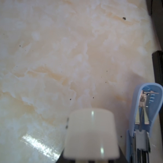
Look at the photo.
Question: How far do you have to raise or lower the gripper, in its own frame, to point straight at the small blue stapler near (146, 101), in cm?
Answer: 2.3 cm up

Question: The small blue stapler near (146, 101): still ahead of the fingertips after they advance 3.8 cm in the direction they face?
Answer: no

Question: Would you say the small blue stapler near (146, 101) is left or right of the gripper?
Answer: right

